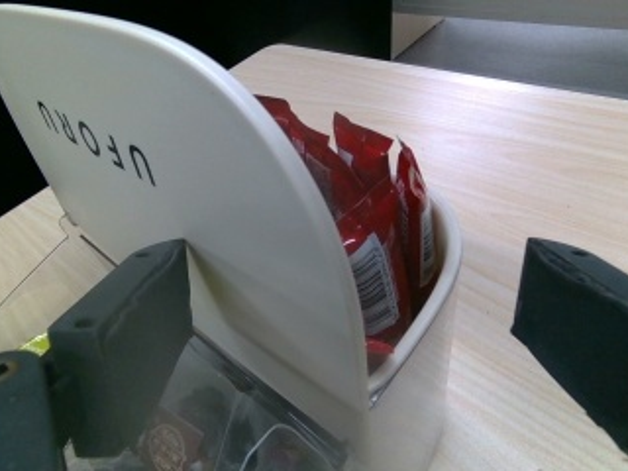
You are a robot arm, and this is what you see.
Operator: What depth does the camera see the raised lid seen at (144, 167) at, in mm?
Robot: Approximately 96 millimetres
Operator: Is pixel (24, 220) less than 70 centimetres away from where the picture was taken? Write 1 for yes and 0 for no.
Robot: 1
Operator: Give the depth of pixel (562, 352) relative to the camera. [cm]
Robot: Approximately 8.1 centimetres
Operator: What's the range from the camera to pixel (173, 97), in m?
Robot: Approximately 0.071 metres
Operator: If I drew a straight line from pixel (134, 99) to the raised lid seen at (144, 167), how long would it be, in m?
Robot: Approximately 0.019 metres
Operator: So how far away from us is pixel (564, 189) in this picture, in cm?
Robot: Approximately 30.5 centimetres
